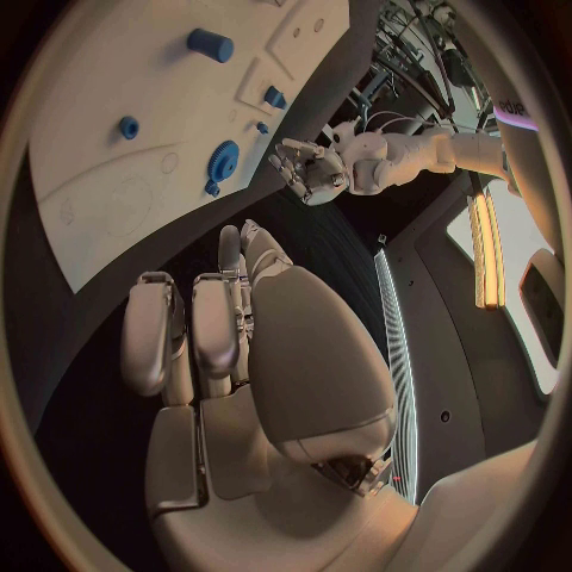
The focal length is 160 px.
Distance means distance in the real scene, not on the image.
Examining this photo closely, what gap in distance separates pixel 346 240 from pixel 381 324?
106.1 cm

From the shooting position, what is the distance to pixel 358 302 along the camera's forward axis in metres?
1.60

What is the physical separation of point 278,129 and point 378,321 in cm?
207.1

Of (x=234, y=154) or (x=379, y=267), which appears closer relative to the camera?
(x=234, y=154)

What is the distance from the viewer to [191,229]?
297mm

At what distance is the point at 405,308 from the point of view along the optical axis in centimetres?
180.6

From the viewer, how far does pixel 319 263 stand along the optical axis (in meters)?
1.37

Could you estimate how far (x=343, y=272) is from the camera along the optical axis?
1631mm

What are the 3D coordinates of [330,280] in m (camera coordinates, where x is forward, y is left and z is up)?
(1.377, -0.431, 0.036)

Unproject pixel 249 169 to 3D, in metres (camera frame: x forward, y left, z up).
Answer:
(0.335, 0.076, 0.218)

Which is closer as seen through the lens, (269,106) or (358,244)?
(269,106)

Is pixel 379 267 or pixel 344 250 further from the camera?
pixel 379 267

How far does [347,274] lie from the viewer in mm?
1670

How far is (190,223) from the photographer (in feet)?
0.91

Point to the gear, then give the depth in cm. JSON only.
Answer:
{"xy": [224, 159], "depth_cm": 20.7}

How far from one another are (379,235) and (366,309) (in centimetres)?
178.5

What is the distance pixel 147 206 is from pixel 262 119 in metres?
0.22

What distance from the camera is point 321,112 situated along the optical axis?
41.1cm
